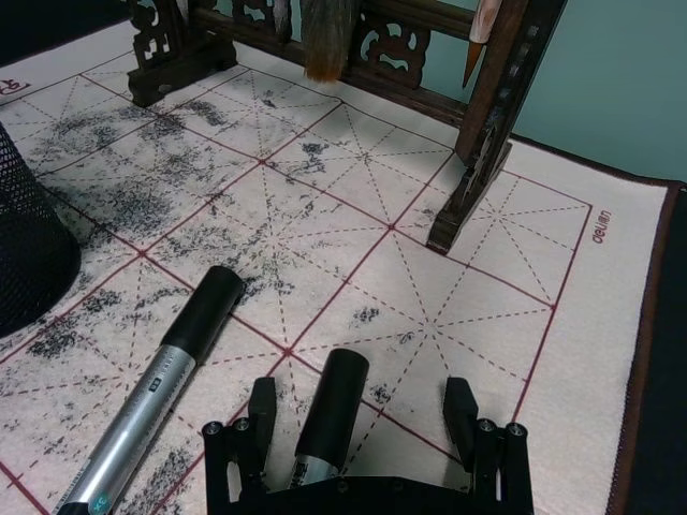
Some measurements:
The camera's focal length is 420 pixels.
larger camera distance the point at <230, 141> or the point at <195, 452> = The point at <230, 141>
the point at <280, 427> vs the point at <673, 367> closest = The point at <280, 427>
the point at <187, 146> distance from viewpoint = 0.293m
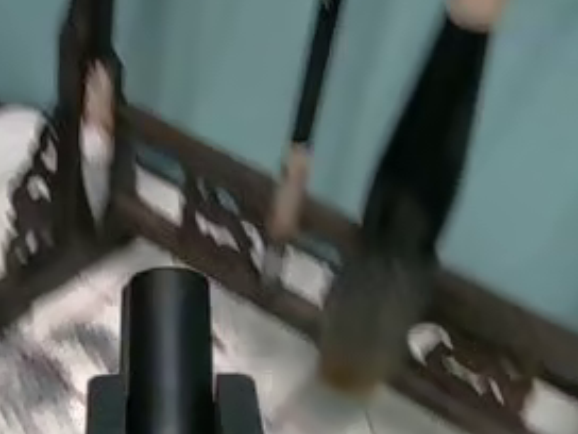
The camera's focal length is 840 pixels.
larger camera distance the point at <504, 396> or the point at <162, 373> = The point at <504, 396>
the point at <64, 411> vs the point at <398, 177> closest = The point at <398, 177>
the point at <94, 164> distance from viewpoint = 0.327m
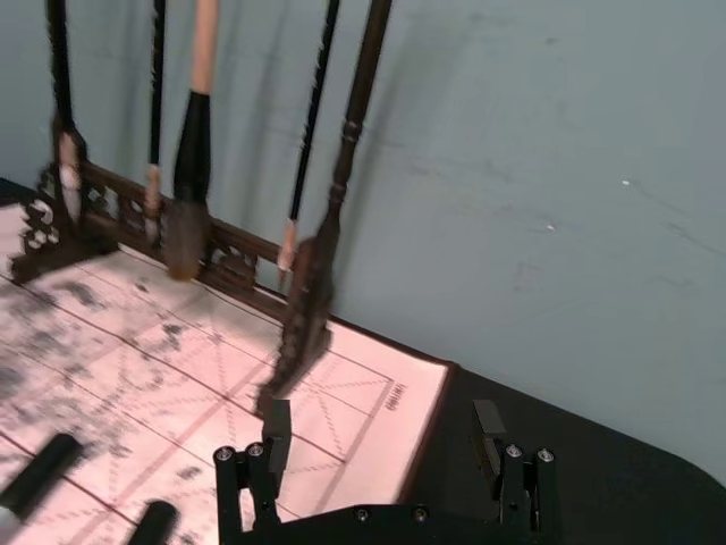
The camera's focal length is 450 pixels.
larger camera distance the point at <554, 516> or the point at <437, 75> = The point at <437, 75>
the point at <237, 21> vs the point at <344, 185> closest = The point at <344, 185>
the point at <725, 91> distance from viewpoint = 0.298m
